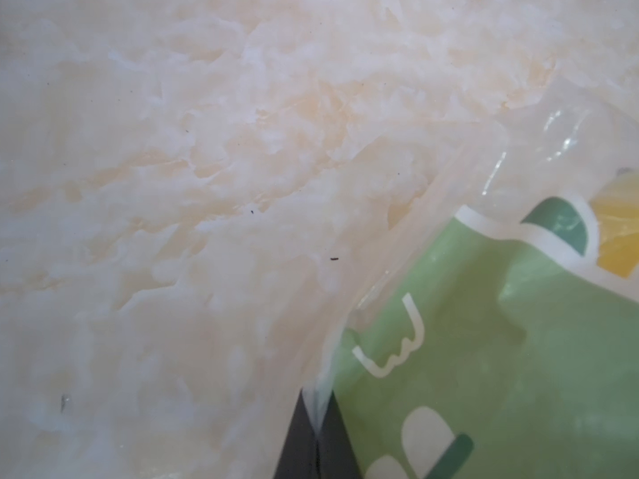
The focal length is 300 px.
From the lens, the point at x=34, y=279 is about 13.4 centimetres away.
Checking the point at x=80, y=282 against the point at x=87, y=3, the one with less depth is the point at x=80, y=282.
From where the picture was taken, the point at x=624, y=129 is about 21.7 centimetres away.
